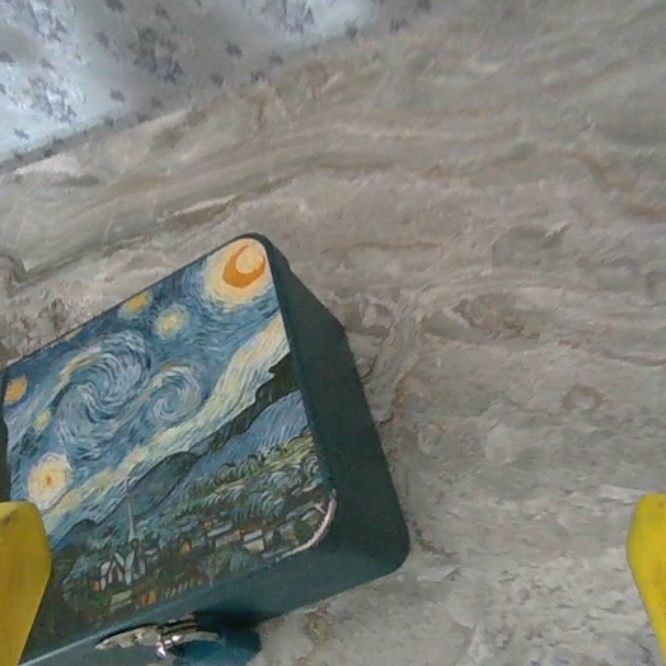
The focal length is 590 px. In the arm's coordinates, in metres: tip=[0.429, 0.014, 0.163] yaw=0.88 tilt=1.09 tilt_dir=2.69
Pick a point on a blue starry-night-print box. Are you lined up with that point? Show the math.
Blue starry-night-print box: at (188, 438)
Where the gripper would land if it went straight down: (516, 620)
Gap right in the picture ≈ -0.089 m
Gap up in the picture ≈ 0.055 m
Picture right, in the arm's axes = (cos(yaw), sin(yaw)) = (cos(0.88), sin(0.88)) = (0.637, 0.771)
Picture up, in the arm's axes = (-sin(yaw), cos(yaw)) = (-0.771, 0.637)
Move = gap right * picture right + gap up * picture up = -0.089 * (0.637, 0.771) + 0.055 * (-0.771, 0.637) = (-0.099, -0.034) m
Target = tip + move = (0.429, 0.014) + (-0.099, -0.034) = (0.330, -0.020) m
Distance to move = sqrt((-0.099)^2 + (-0.034)^2) = 0.105 m
Lined up (within 0.02 m)? 0.105 >= 0.02, so no
